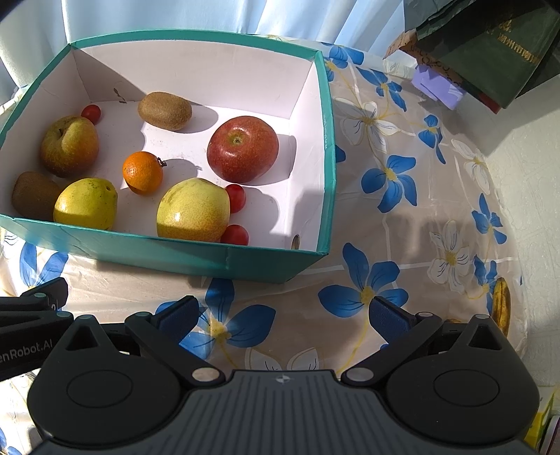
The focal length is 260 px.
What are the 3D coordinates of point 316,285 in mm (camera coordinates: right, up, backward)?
(31, -47, -242)

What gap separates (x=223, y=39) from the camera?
0.627 feet

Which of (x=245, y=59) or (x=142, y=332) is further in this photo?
(x=245, y=59)

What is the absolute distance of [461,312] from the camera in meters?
0.274

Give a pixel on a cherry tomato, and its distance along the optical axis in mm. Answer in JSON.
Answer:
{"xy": [235, 235], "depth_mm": 214}

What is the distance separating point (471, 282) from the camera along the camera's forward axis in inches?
11.54

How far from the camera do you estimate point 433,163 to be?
342 millimetres

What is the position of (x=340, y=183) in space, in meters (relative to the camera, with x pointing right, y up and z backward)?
(0.064, 0.058, -0.284)

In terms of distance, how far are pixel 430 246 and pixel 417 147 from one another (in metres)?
0.149

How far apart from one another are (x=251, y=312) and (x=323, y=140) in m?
0.153

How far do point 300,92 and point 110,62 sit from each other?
8.79 inches

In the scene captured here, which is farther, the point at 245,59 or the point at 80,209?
the point at 245,59

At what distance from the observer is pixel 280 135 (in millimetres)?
288

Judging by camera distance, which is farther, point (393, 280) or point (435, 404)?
point (393, 280)

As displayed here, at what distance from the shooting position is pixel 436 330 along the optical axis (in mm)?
67

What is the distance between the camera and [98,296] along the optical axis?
19.1 centimetres

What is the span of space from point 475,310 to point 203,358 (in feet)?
1.143

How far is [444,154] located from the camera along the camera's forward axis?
1.188 feet

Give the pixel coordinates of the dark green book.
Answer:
[490, 46]
